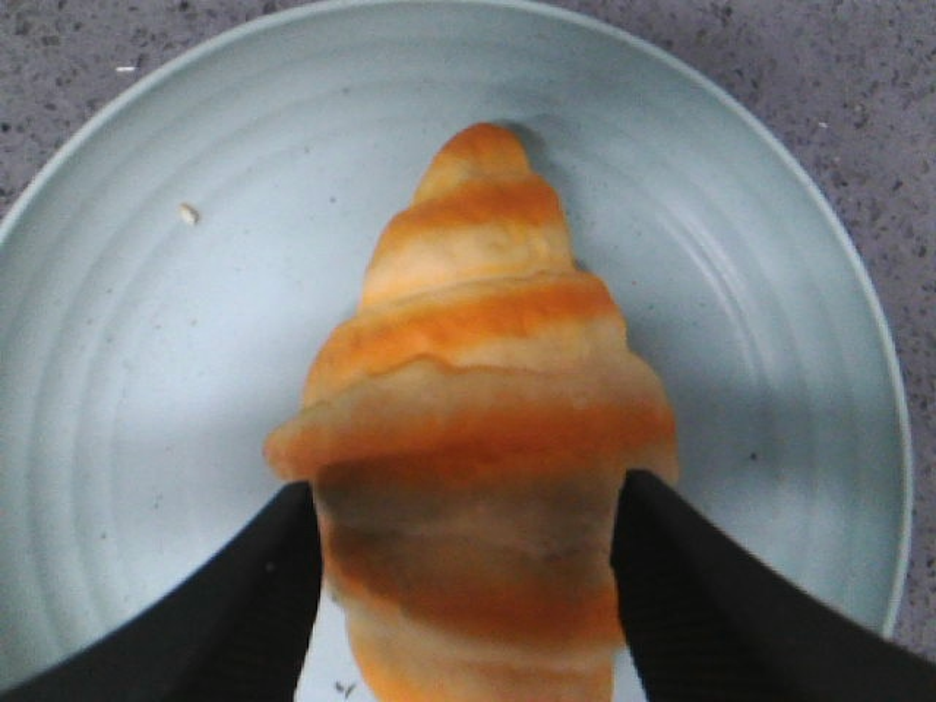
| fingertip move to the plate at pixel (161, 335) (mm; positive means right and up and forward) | -69, 15, 52 |
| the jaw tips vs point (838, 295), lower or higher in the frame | lower |
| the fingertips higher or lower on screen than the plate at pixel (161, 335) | lower |
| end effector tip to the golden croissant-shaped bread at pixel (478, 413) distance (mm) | 20 |
